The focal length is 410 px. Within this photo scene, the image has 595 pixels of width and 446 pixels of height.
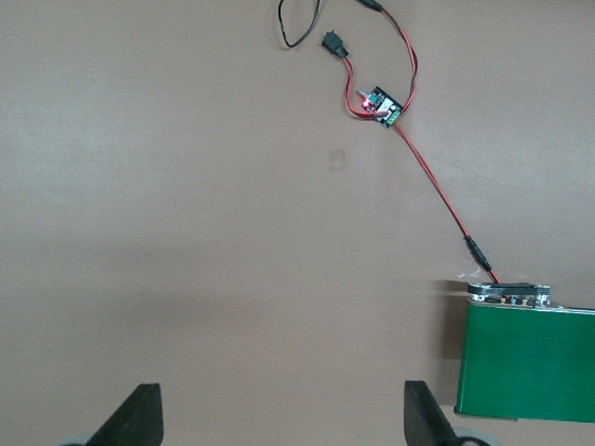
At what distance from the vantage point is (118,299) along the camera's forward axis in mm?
599

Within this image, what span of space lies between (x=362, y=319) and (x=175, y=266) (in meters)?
0.28

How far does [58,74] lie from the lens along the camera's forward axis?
580 mm

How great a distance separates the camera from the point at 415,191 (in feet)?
1.90

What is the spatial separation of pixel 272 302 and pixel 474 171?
343 millimetres

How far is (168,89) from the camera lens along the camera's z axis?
22.76 inches

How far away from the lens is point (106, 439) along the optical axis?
11.4 centimetres

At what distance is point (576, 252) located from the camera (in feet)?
1.90

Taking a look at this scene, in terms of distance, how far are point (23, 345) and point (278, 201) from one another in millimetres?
430

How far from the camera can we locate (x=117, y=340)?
0.60 meters

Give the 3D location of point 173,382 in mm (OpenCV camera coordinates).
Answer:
(-183, 237, 605)

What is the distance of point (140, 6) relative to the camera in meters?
0.57

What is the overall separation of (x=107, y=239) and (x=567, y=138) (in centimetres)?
67.0

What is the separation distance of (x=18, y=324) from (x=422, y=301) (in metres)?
0.59

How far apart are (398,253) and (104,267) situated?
1.388ft

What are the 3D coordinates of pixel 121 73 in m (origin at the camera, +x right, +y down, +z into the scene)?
(-0.242, -0.205, 0.578)

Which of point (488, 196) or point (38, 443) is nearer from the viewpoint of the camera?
point (488, 196)

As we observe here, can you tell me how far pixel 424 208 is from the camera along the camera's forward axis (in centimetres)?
58.1

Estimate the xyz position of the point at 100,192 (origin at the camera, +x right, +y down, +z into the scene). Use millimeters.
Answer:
(-278, -42, 590)
